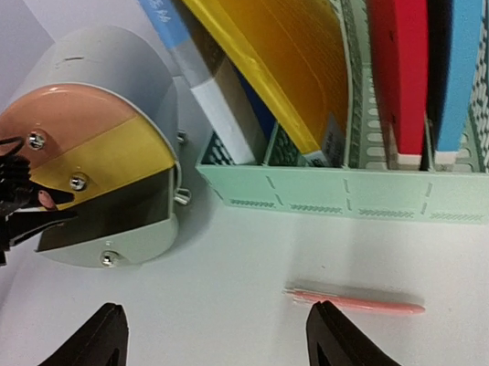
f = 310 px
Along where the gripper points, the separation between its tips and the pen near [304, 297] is 13.8 cm.
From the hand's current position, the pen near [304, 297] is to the right.
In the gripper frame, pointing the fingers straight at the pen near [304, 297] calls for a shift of 8.9 cm to the right and 16.7 cm down.
